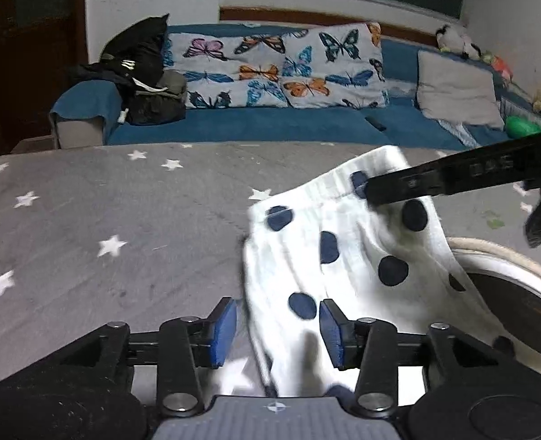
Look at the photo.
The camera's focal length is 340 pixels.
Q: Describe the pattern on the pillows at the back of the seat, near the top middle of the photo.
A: They have a print of butterflies and dragonflies on a white background.
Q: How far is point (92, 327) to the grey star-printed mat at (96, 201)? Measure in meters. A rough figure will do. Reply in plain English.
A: About 0.14m, straight-line.
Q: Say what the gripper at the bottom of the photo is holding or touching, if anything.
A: The gripper's blue-tipped fingers are at the white cloth with dark spots, though it's unclear whether they have gripped it.
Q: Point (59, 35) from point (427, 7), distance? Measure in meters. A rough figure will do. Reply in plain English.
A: Roughly 2.61m.
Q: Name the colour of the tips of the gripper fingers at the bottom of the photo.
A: Blue
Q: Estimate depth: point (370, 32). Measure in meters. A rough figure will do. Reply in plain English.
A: That's 1.49m.
